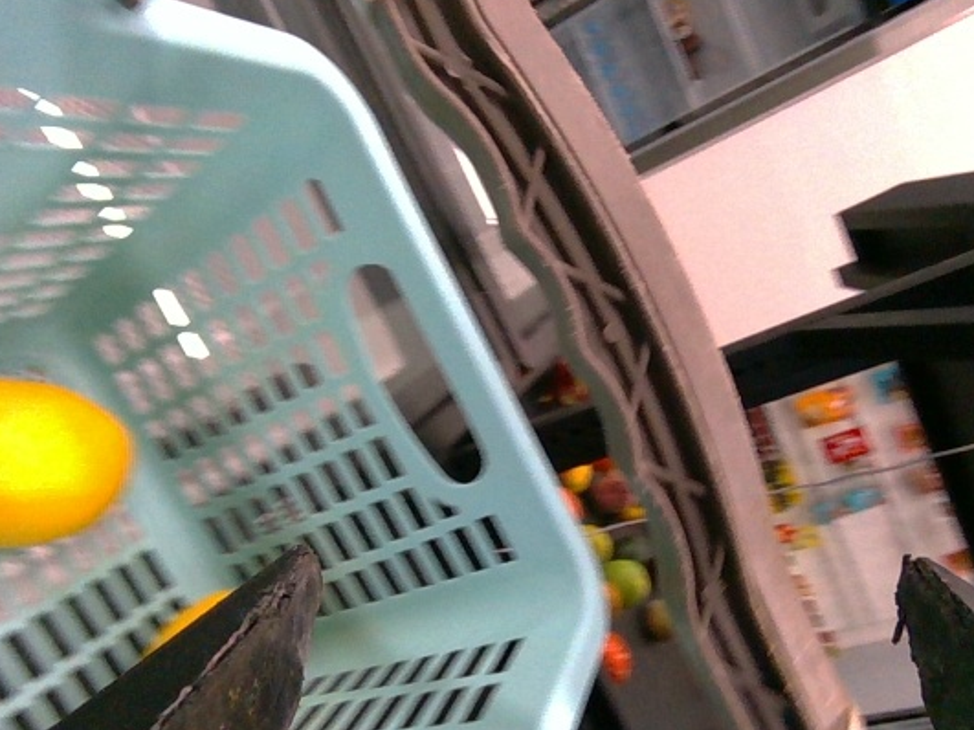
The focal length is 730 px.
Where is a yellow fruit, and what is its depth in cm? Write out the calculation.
Position in the image: (32, 461)
Endpoints: (46, 384), (46, 543)
Size in the image = 543 − 384 = 159 px
Real size ≈ 6.6 cm
Distance = focal length × real size ÷ size in the image = 730 × 6.6 ÷ 159 = 30.3 cm
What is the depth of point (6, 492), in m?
0.28
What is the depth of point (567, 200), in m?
0.11
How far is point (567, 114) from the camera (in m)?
0.11
